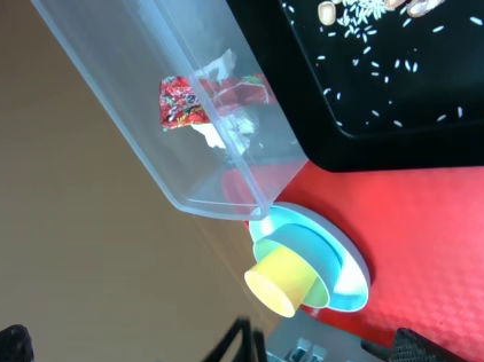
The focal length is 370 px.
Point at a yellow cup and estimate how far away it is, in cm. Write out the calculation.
Pixel: (280, 280)
Edges: (262, 301), (305, 258)
Size in pixels = √((305 - 262)² + (301 - 258)²) = 61 px
Physical size ≈ 7.8 cm
Depth = focal length · physical size / size in pixels = 370 · 7.8 / 61 = 47.3 cm
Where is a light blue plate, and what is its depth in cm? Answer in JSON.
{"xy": [349, 293], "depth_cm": 47.1}
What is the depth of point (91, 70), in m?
0.398
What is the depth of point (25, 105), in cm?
58.5
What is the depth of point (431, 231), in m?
0.333
